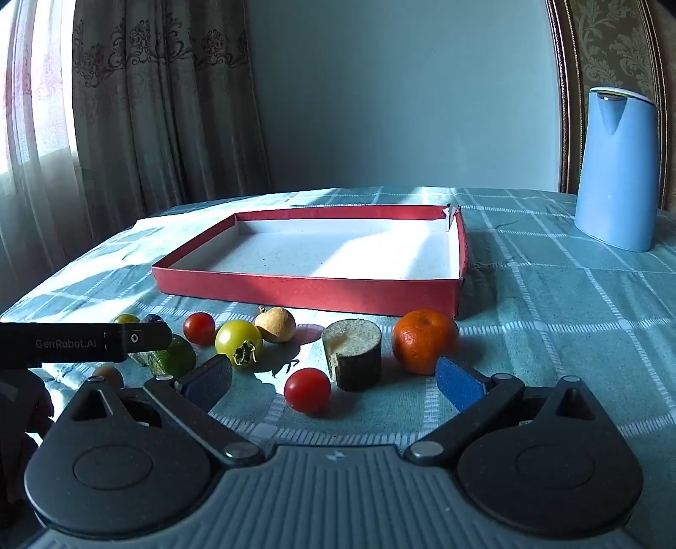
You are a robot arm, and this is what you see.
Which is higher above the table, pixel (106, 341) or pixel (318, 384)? pixel (106, 341)
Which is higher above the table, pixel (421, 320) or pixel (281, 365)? pixel (421, 320)
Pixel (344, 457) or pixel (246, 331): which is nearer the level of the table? pixel (246, 331)
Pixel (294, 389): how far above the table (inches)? 0.7
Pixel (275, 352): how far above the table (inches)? 0.0
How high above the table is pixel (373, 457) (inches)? 3.5
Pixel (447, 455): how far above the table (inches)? 3.4
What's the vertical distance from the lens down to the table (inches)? 5.8
